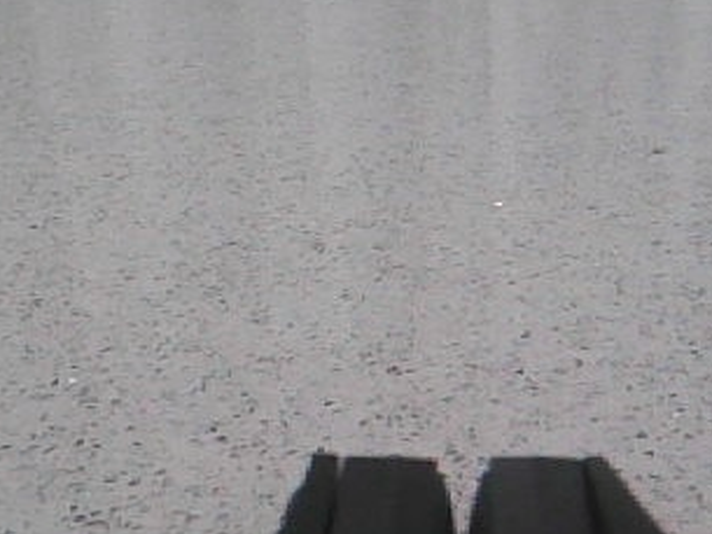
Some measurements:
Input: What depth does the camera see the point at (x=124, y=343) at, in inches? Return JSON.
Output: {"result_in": 13}
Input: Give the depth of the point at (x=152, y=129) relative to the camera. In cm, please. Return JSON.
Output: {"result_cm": 49}
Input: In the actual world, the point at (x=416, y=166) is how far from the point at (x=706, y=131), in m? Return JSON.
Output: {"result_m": 0.13}
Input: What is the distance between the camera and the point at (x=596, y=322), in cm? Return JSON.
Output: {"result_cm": 32}
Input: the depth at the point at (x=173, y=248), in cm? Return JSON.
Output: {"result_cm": 38}
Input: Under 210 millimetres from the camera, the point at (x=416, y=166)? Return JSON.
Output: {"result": false}
